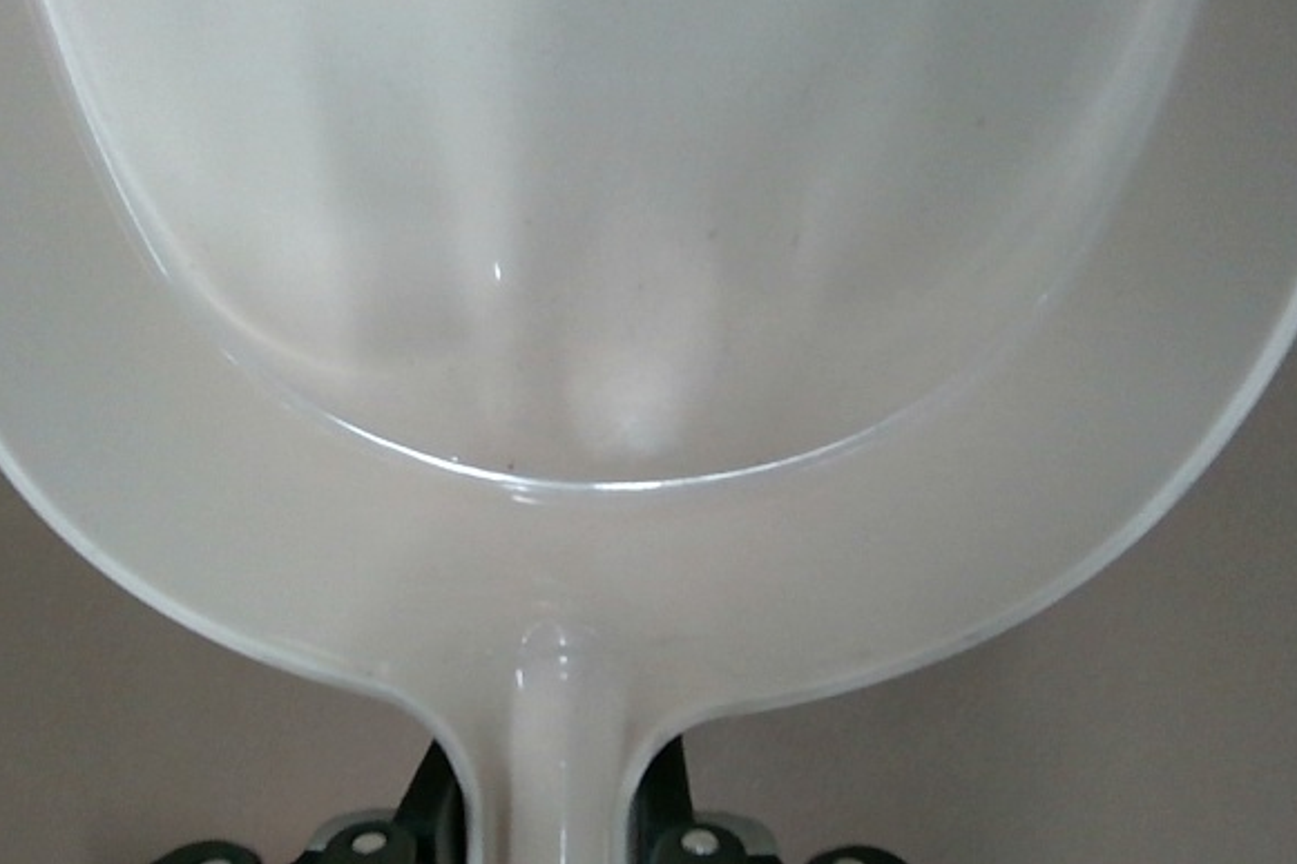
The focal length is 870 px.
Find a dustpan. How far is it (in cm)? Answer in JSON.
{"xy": [626, 228], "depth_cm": 18.3}
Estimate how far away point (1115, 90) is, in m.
0.161
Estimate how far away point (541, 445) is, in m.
0.193
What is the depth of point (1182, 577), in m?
0.228
